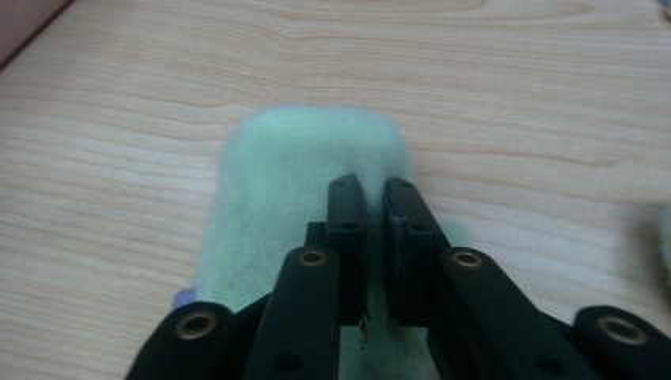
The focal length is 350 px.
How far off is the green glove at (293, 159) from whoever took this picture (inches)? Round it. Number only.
4
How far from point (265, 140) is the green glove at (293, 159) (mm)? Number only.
15
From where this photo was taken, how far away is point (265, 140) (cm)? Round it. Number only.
11
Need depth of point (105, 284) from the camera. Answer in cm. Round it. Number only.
12
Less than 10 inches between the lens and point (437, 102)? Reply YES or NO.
YES
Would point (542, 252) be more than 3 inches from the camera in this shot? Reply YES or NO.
YES
